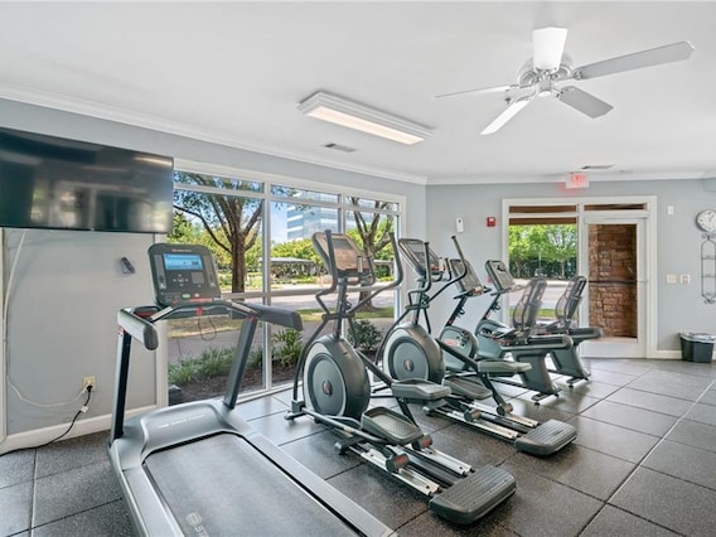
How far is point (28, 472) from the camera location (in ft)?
9.17

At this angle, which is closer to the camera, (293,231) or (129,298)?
(129,298)

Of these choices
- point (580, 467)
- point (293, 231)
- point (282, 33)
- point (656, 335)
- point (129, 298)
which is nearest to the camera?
point (282, 33)

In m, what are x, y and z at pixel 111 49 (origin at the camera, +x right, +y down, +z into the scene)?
(-1.46, -1.30, 2.46)

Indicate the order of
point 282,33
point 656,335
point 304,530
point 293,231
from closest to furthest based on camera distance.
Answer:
point 304,530, point 282,33, point 293,231, point 656,335

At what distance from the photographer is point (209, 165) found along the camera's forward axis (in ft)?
13.1

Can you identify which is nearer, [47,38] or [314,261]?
[47,38]

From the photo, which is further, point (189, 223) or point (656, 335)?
point (656, 335)

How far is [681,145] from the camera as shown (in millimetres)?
4288

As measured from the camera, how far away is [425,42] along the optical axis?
2.31 m

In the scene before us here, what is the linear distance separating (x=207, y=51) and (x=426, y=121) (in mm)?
1914

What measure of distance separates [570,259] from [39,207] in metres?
6.27

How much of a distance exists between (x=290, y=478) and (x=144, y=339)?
110cm

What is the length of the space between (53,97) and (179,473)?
9.49ft

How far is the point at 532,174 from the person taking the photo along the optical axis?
572 cm

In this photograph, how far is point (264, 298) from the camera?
14.4 feet

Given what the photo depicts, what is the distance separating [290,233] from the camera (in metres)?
4.67

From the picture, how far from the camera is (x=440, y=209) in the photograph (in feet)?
20.0

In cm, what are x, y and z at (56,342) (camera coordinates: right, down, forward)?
(-236, 58, 327)

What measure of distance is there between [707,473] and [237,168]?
15.0 ft

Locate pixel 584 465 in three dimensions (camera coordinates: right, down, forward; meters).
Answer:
(1.57, 1.36, 2.74)

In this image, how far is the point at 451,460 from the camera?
8.76ft

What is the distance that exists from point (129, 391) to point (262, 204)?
84.9 inches
